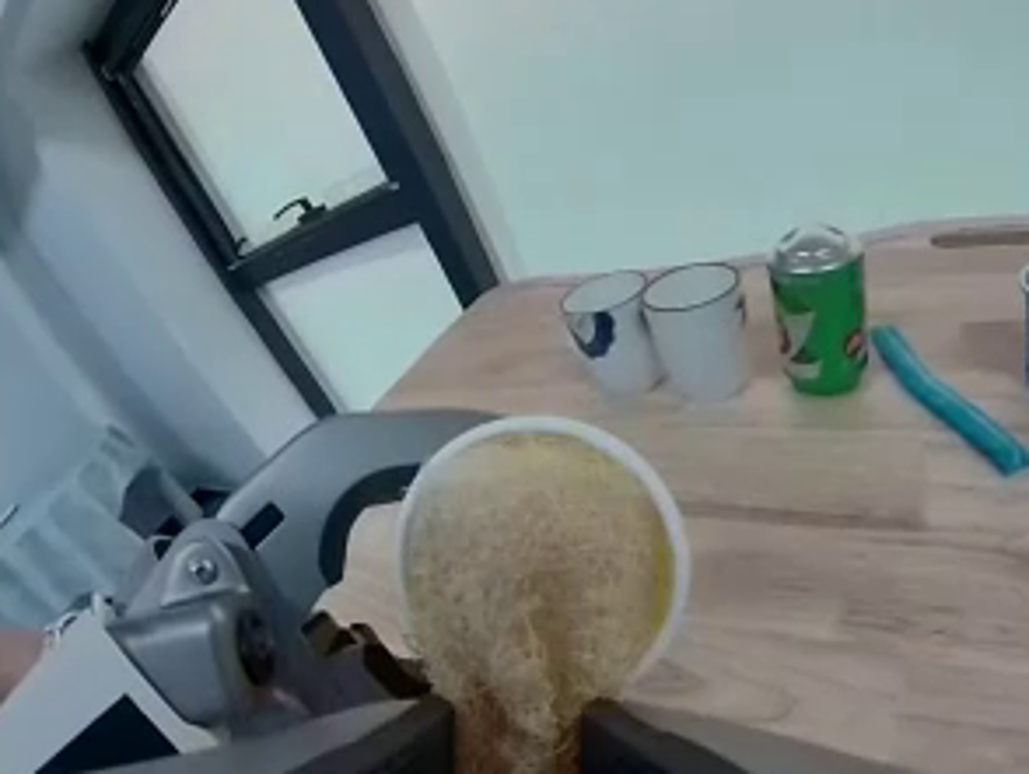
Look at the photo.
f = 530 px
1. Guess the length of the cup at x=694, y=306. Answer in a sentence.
At full length, the cup at x=694, y=306 measures close to 110 mm.
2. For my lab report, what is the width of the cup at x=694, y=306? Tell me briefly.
Width-wise, the cup at x=694, y=306 comes in at 65 mm.
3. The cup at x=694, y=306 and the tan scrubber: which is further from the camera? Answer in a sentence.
Out of the cup at x=694, y=306 and the tan scrubber, the one further from the camera is the cup.
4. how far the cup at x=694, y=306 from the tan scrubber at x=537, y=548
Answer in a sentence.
Measured in 3D, the distance from the cup at x=694, y=306 to the tan scrubber at x=537, y=548 is 302 mm.
